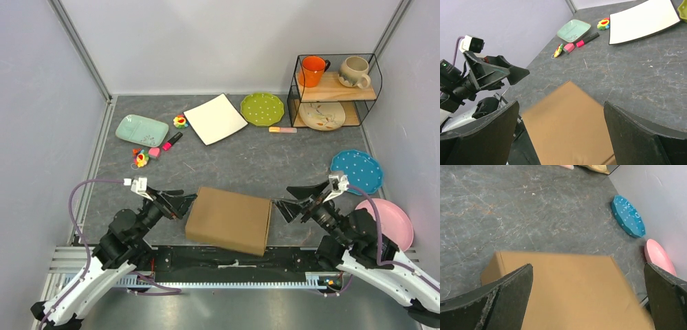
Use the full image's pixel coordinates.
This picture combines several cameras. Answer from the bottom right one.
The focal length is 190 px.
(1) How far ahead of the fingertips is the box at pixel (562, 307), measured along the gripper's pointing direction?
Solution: Estimated 2.0 centimeters.
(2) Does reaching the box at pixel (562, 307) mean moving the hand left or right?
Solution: Left, no doubt.
